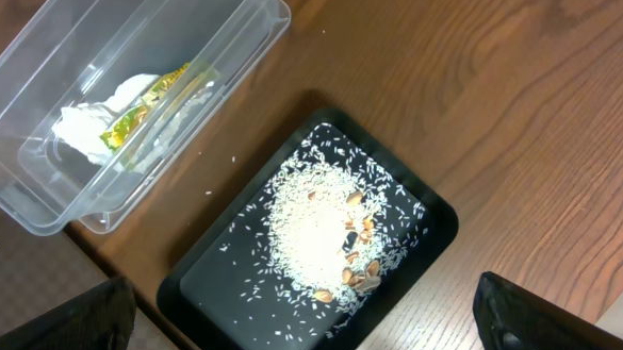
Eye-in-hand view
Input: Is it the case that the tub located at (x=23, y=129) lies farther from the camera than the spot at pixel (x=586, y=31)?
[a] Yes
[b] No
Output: b
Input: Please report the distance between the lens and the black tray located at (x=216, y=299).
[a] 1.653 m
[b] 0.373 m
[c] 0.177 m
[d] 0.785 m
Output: b
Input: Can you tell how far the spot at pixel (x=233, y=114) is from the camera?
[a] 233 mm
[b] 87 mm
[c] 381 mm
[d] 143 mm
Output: c
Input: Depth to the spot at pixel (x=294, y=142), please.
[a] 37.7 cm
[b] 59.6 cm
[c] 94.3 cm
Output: a
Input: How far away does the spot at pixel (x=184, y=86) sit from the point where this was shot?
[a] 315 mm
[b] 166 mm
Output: a
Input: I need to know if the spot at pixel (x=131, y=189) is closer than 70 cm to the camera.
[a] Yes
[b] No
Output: a
